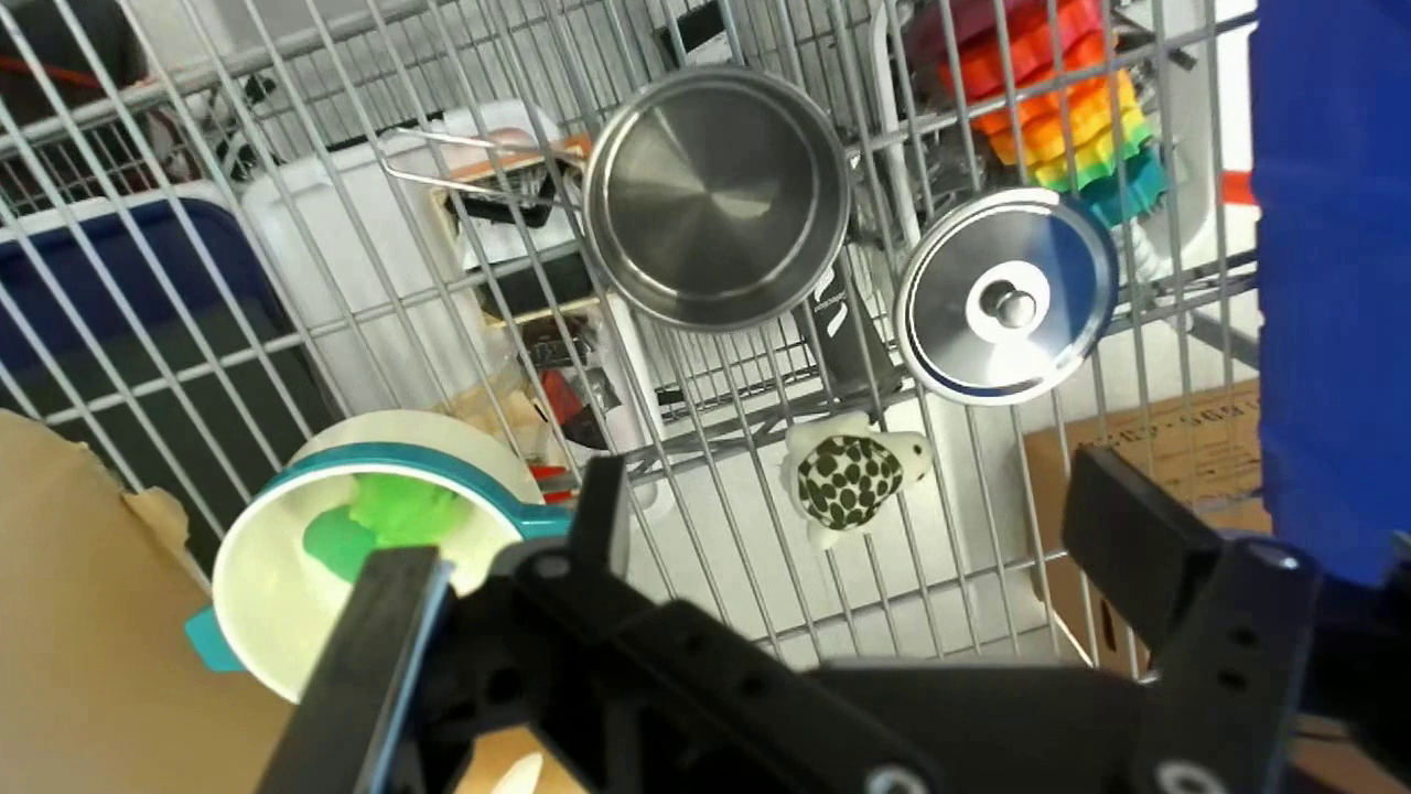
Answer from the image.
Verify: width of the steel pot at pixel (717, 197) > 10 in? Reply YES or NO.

NO

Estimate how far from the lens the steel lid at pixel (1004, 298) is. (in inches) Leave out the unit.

13.8

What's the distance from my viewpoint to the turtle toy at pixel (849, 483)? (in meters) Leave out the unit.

0.359

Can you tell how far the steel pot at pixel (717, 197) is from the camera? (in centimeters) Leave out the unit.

31.9

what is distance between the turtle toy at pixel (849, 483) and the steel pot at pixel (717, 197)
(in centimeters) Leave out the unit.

13.7

